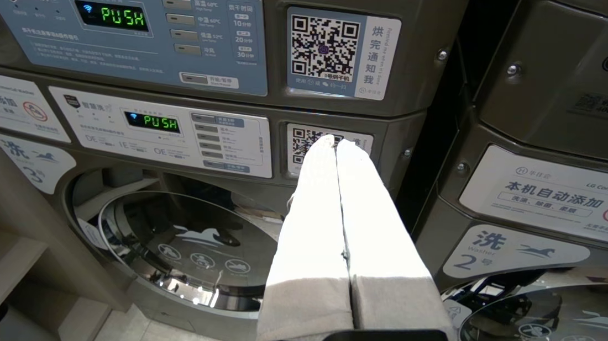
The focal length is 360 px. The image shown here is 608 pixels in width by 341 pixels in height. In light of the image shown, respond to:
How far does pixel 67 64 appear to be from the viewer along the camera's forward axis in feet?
1.30

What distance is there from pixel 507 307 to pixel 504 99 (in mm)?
449

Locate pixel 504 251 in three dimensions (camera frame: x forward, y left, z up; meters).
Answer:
(0.494, -0.275, -0.112)

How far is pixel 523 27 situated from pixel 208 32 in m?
0.28

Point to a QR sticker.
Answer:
(327, 47)

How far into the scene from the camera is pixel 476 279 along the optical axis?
0.56m

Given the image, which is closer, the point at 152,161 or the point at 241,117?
the point at 241,117

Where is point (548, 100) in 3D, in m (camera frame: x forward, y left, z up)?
(0.324, -0.219, 0.063)

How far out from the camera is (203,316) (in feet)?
3.25

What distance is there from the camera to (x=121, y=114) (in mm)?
437

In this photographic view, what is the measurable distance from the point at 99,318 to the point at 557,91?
1323 mm

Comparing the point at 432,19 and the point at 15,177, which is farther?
the point at 15,177

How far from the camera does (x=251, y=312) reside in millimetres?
856

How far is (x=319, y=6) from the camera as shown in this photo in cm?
30.7

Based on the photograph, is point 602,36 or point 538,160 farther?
point 538,160

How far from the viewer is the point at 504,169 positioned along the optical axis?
39.5 cm

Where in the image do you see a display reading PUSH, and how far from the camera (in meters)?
[119, 17], 0.338 meters

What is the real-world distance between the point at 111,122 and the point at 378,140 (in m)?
0.33

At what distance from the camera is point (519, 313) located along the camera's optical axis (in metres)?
0.64
